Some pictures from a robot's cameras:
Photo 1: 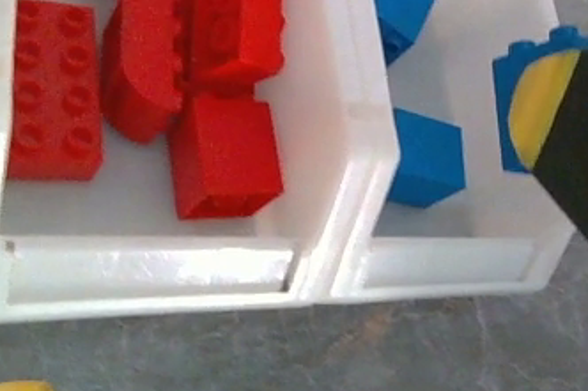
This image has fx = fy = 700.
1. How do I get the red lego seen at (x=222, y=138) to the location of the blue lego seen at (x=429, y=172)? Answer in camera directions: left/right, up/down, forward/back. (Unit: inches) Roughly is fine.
3 inches to the right, 1 inch down and 2 inches forward
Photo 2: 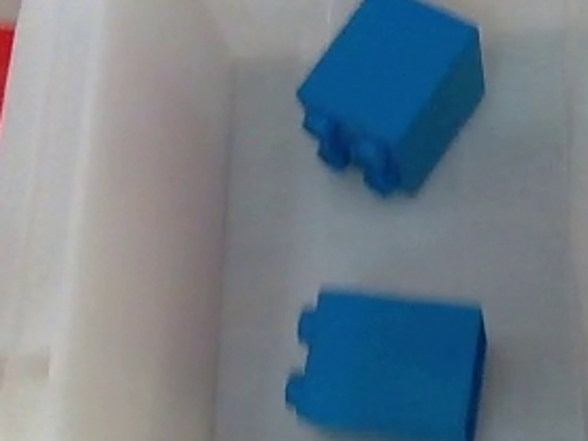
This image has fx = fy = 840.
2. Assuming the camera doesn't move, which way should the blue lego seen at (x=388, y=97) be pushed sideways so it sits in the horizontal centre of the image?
left
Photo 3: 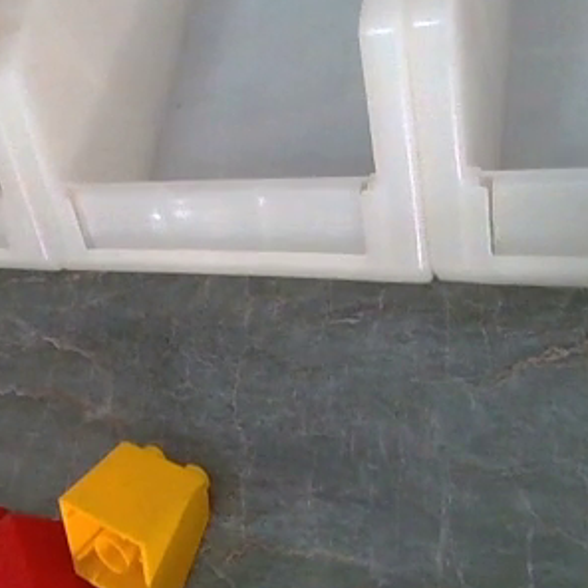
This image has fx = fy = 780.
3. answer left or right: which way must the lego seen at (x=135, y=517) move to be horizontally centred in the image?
right
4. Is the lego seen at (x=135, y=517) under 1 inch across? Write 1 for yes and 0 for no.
0
